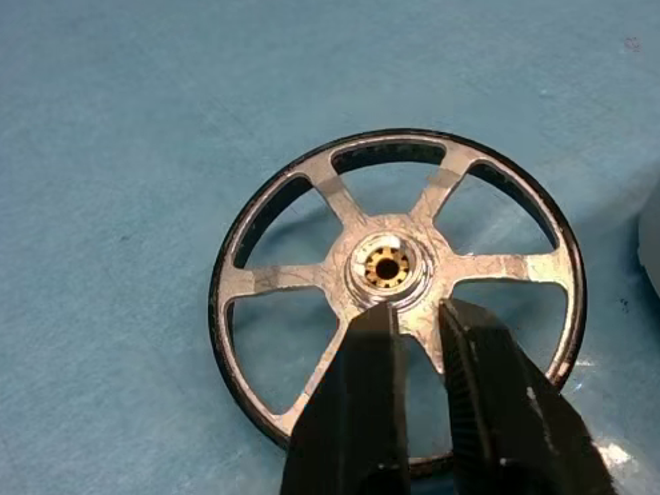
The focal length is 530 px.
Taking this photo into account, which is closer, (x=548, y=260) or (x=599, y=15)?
(x=548, y=260)

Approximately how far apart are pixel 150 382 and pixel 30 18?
7.19 inches

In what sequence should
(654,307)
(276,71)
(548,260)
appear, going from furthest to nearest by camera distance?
(276,71) > (654,307) > (548,260)

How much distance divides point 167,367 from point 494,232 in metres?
0.096

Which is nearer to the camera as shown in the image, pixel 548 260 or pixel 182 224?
pixel 548 260

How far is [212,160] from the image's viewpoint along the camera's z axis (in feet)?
0.576

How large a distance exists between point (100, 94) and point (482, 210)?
14.4 centimetres

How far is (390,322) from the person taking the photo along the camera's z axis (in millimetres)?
86

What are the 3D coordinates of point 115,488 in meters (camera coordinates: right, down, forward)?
(-0.045, 0.051, 0.113)

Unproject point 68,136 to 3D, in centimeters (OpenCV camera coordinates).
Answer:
(-8.9, -3.8, 18.5)

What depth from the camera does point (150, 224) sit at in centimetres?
16.0

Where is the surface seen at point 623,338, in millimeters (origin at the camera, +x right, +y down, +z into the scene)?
(76, 24, 130)

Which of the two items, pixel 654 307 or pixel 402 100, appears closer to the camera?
pixel 654 307

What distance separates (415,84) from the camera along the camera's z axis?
19.8 cm

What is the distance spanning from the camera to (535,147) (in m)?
0.176

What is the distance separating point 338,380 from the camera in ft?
0.240

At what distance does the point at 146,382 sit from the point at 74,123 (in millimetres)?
107

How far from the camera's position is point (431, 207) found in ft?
0.380

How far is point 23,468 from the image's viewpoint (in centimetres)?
11.8

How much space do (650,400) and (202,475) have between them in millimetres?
104

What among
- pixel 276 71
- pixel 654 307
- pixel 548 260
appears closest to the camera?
pixel 548 260

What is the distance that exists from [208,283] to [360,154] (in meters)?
0.055

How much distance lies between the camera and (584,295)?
0.354 ft
